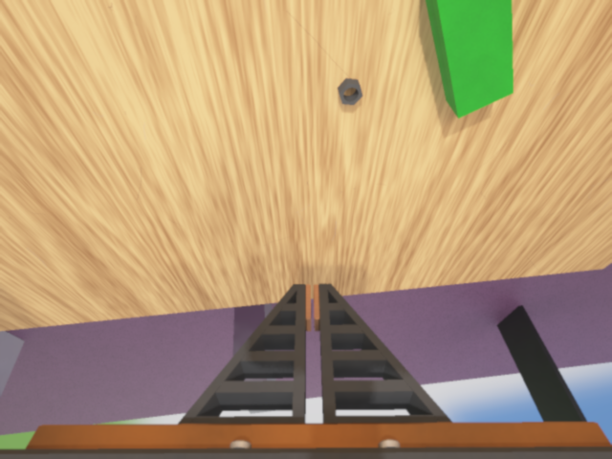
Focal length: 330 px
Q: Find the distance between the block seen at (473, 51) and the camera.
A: 16.6 centimetres
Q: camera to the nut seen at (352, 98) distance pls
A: 19.8 centimetres
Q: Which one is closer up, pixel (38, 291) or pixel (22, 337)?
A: pixel (38, 291)
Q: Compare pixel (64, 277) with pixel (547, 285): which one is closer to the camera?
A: pixel (64, 277)
